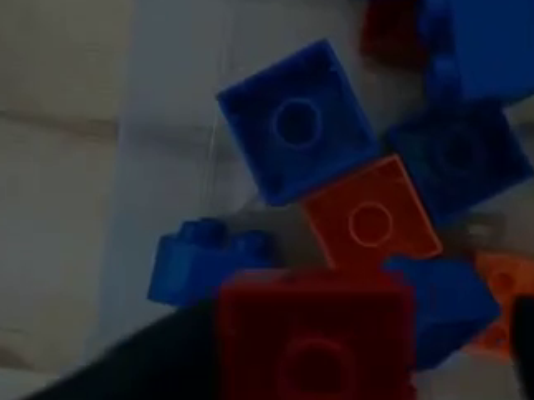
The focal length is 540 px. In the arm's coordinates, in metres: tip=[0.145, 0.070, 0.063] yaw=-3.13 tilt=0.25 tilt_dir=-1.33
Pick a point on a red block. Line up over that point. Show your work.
Red block: pixel (316, 371)
Where the gripper would land: (380, 307)
Offset right in the image ≈ -0.011 m
Offset up in the image ≈ -0.002 m
Image right, in the arm's axes = (cos(yaw), sin(yaw)) = (cos(-3.13), sin(-3.13)) = (-1.000, -0.012)
Image up, in the arm's axes = (-sin(yaw), cos(yaw)) = (0.012, -1.000)
Move = offset right × image right + offset up × image up = -0.011 × (-1.000, -0.012) + (-0.002) × (0.012, -1.000) = (0.011, 0.002) m
New position = tip + move = (0.145, 0.070) + (0.011, 0.002) = (0.156, 0.072) m
Distance to move = √(0.011² + 0.002²) = 0.011 m
Already lined up (within 0.02 m)? 0.011 < 0.02, so yes
